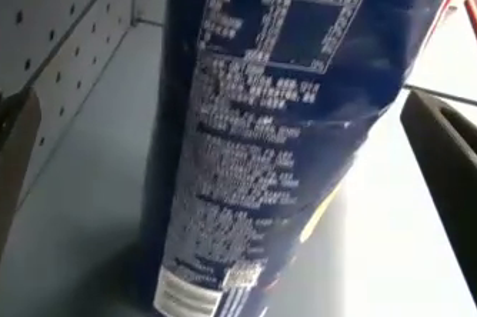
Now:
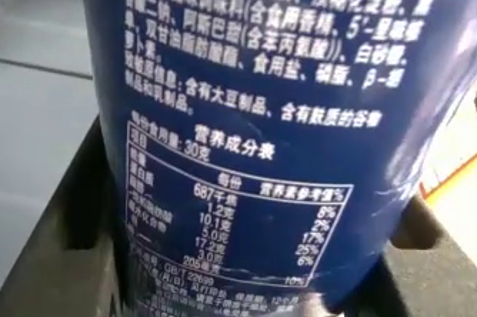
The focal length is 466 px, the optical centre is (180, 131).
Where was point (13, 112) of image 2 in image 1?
hidden
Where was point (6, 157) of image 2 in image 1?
hidden
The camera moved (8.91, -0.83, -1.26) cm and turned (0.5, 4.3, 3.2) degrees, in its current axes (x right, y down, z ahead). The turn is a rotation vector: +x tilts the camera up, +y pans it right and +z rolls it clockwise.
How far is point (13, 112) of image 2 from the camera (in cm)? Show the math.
Match in image 1: hidden, so can't triangulate
Estimated depth ≈ 33.5 cm
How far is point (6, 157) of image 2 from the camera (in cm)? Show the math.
Match in image 1: hidden, so can't triangulate
Estimated depth ≈ 30.5 cm
